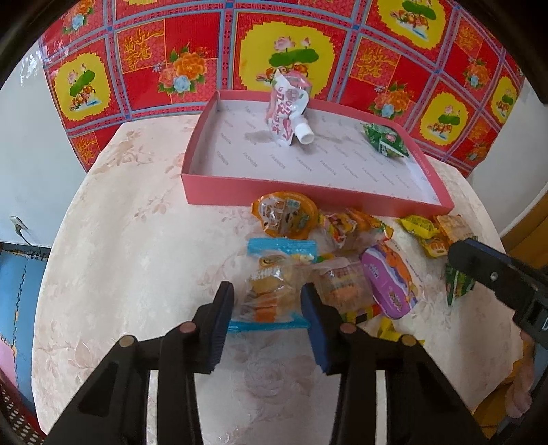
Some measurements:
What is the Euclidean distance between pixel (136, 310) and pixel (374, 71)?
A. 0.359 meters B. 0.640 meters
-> A
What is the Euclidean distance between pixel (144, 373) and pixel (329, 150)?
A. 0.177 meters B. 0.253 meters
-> B
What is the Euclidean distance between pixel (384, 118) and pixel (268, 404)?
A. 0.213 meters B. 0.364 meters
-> B
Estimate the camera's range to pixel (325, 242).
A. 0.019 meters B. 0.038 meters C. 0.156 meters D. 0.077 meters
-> C
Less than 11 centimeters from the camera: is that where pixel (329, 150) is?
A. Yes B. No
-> B
